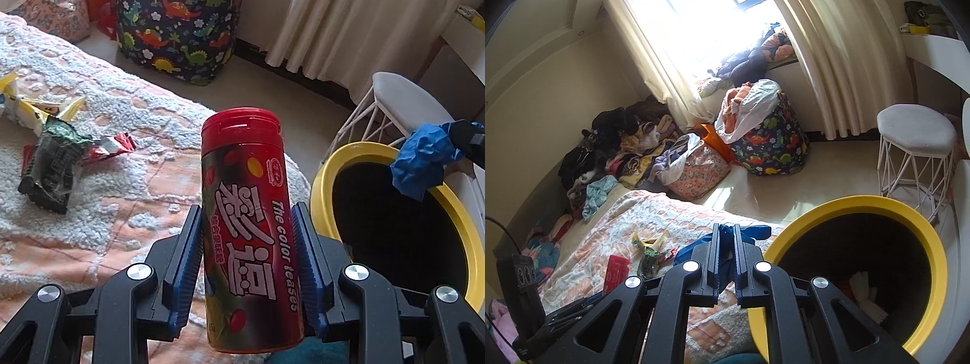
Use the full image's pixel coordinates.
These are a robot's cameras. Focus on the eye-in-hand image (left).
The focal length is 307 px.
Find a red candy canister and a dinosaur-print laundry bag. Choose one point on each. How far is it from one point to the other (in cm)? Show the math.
Red candy canister: pixel (247, 224), depth: about 9.4 cm
Dinosaur-print laundry bag: pixel (180, 26), depth: about 104.6 cm
Difference across the image: about 50.9 cm
Depth difference = 104.6 - 9.4 = 95.2 cm
Total distance = sqrt(difference across the image^2 + depth difference^2) = sqrt(50.9^2 + 95.2^2) = 108.0 cm
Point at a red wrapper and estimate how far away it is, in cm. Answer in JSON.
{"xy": [113, 147], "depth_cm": 26.2}
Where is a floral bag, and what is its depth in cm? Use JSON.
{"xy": [56, 1], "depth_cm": 100.6}
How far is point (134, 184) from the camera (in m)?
0.261
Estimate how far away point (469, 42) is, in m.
0.877
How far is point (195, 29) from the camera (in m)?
1.063
